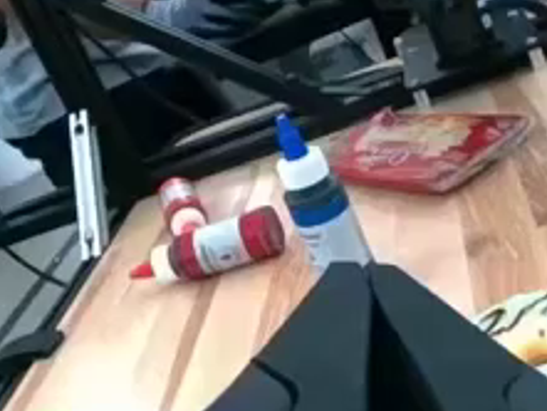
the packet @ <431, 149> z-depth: 60.1cm.
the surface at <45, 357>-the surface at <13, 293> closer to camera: The surface at <45, 357>.
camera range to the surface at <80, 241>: 76.4cm.
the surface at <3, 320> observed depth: 319.1cm.
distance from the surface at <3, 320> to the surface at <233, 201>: 270.9cm.
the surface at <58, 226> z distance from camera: 87.1cm.
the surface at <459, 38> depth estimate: 71.5cm.
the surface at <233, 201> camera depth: 72.2cm.
